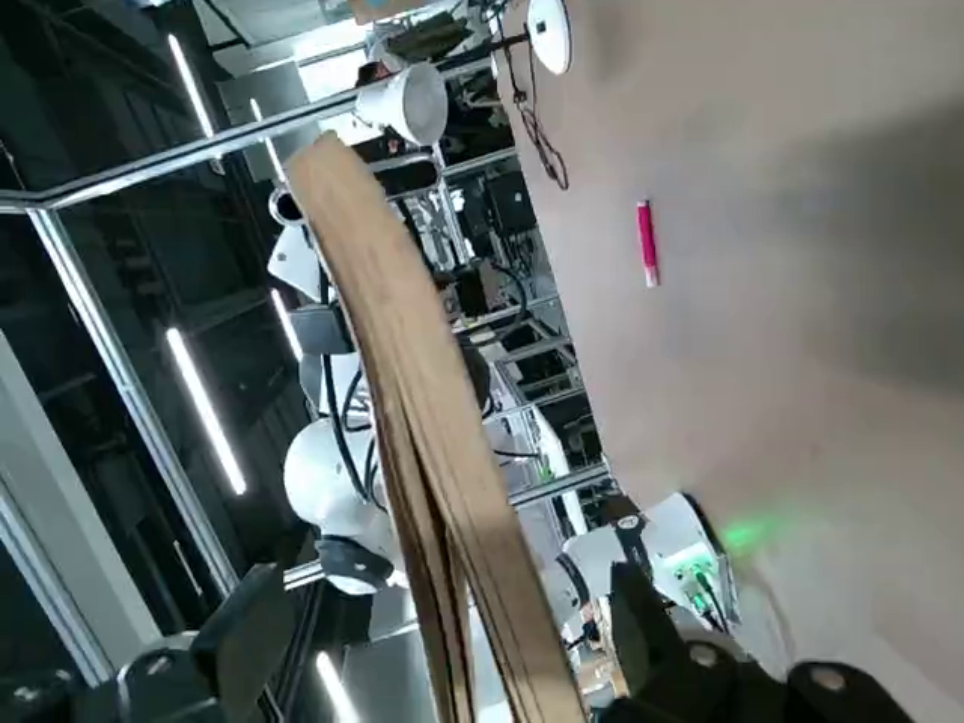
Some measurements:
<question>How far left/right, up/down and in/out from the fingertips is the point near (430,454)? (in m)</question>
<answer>left by 0.003 metres, up by 0.038 metres, back by 0.023 metres</answer>
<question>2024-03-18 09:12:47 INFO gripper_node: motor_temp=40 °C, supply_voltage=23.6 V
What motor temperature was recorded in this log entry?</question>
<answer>40 °C</answer>
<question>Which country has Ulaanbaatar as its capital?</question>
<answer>Mongolia</answer>
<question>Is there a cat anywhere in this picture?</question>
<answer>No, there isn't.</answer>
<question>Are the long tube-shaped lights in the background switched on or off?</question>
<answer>Switched on</answer>
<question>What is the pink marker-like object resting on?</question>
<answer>It is lying on the plain, pale tabletop-like surface.</answer>
